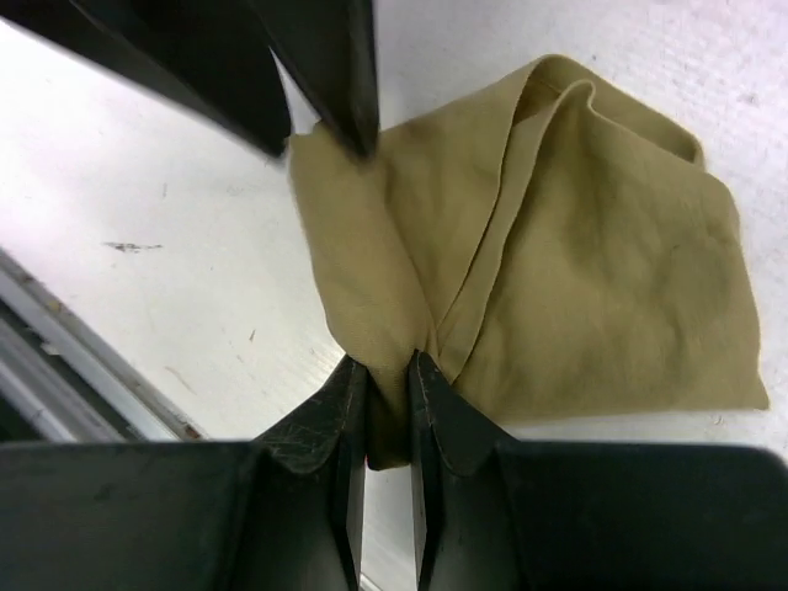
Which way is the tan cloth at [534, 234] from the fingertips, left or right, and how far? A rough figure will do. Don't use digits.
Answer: right: five centimetres
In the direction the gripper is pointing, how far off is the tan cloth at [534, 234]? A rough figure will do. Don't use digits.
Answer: three centimetres
